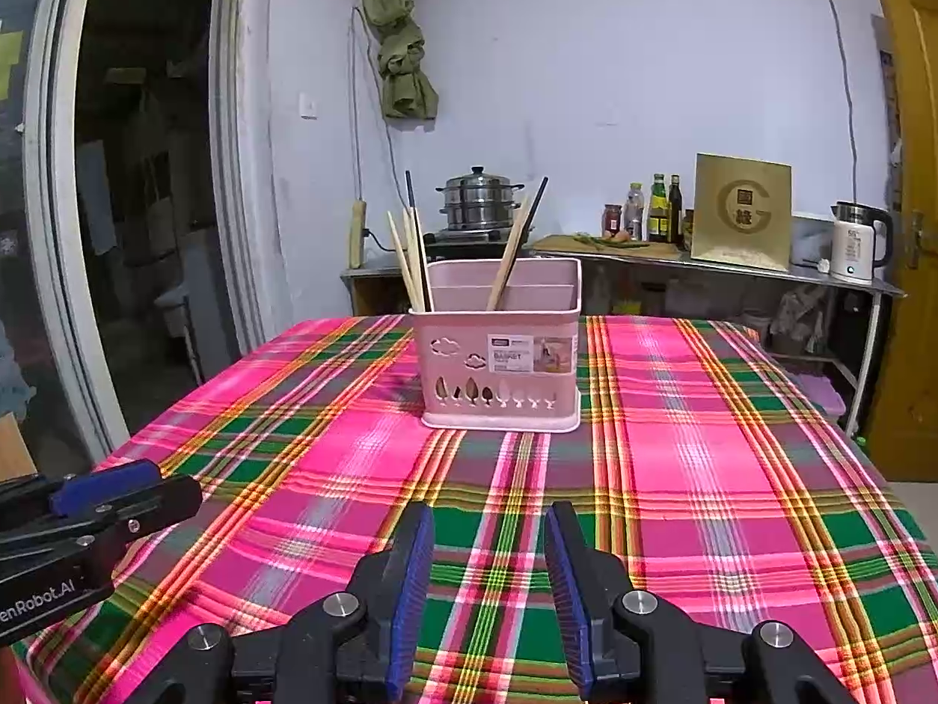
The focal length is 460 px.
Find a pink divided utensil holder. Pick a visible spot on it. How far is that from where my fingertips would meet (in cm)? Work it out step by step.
Where the fingertips would meet: pixel (489, 527), depth ≈ 12.9 cm
Pink divided utensil holder: pixel (494, 369), depth ≈ 39.2 cm
Ahead = object depth - fingertip depth = 39.2 - 12.9 = 26.3 cm
Right of the fingertips ≈ 0.7 cm
Down from the fingertips ≈ -6.3 cm
Distance = √(ahead² + right² + down²) = √(26.3² + 0.7² + (-6.3)²) = 27.1 cm
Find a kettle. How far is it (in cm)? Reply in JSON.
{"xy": [856, 262], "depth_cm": 95.3}
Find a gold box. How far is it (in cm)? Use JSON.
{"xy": [743, 197], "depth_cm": 102.1}
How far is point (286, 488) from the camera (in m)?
0.341
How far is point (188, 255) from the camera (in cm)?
166.3
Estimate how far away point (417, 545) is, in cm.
9.7
